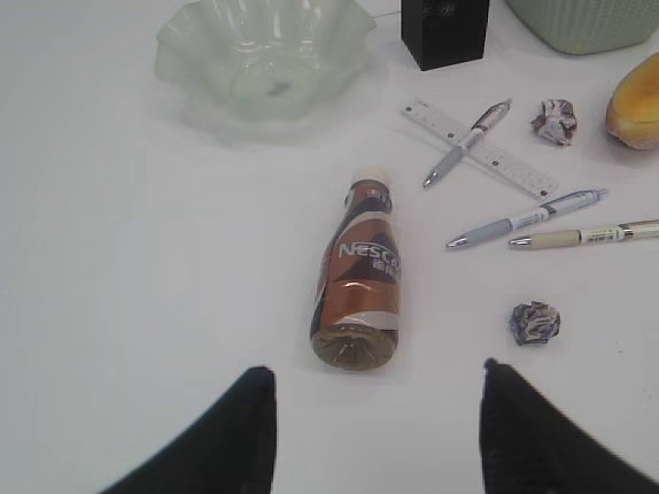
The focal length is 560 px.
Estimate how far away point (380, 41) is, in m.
0.648
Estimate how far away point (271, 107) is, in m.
0.573
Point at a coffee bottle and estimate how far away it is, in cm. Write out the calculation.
Pixel: (358, 298)
Edges: (322, 267), (400, 270)
Size in pixels = √((400 - 322)² + (270 - 267)²) = 78 px
Physical size ≈ 5.4 cm
Distance from the camera = focal length · physical size / size in pixels = 560 · 5.4 / 78 = 38.8 cm
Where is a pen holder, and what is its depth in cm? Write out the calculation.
Pixel: (442, 31)
Edges: (402, 35), (485, 35)
Size in pixels = 485 - 402 = 83 px
Physical size ≈ 9.1 cm
Distance from the camera = focal length · physical size / size in pixels = 560 · 9.1 / 83 = 61.4 cm
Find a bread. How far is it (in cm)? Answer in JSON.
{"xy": [649, 103], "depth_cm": 46.9}
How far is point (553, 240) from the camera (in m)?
0.445
